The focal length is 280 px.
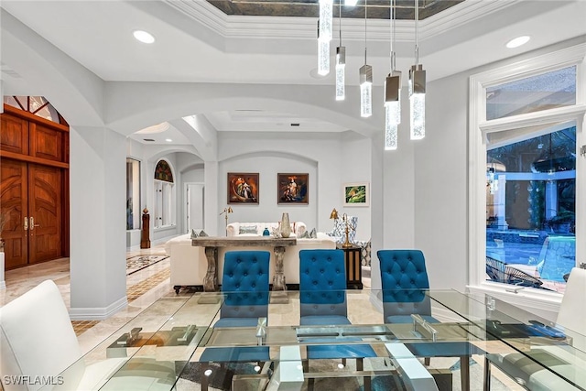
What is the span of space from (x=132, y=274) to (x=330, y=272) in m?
4.48

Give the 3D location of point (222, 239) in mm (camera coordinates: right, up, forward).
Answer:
(-1047, -649, 4188)

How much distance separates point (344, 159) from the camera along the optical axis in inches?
305

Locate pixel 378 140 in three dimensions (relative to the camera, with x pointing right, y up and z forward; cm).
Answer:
(113, 72, 373)

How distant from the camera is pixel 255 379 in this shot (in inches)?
66.8

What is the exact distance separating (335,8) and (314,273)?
7.78 feet

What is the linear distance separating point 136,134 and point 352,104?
5.87 meters

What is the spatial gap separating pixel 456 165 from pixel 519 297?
1.44 metres

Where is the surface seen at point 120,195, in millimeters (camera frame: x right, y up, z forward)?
(-2233, 0, 3670)

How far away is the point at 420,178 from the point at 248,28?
2.47 meters

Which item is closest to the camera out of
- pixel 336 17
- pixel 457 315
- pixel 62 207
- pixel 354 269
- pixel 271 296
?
pixel 457 315

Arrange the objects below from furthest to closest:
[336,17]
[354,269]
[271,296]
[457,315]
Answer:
[354,269] > [271,296] > [336,17] > [457,315]

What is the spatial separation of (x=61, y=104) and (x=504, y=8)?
4221 mm

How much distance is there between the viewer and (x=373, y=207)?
384cm

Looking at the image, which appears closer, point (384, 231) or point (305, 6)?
point (305, 6)

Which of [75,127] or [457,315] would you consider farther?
[75,127]

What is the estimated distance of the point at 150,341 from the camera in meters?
1.81

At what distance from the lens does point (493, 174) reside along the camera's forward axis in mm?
3023

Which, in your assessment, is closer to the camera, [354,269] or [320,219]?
[354,269]

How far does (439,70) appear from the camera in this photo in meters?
3.04

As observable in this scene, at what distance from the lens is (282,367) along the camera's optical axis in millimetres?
1542

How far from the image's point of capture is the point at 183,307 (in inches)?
92.3

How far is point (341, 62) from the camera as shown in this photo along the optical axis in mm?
1624
